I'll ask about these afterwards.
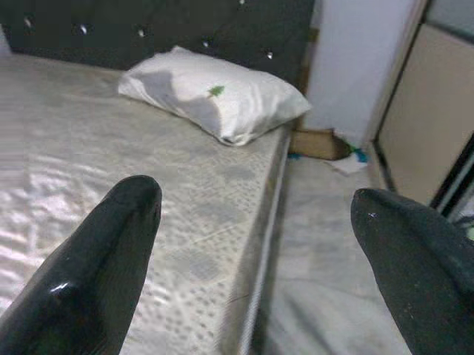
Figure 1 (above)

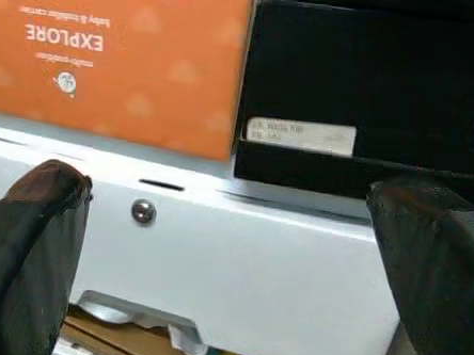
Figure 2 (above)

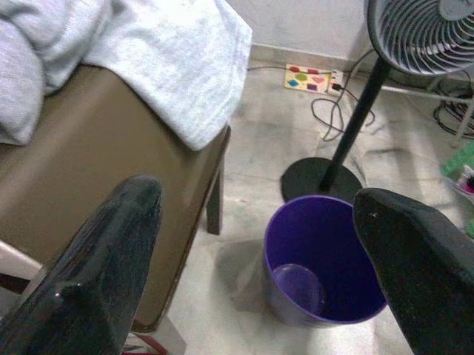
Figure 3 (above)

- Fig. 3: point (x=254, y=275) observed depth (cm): 87.3
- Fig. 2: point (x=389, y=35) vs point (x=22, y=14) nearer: point (x=389, y=35)
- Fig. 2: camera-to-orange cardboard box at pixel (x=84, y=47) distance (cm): 32.0
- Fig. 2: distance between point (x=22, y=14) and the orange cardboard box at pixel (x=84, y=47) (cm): 5.6
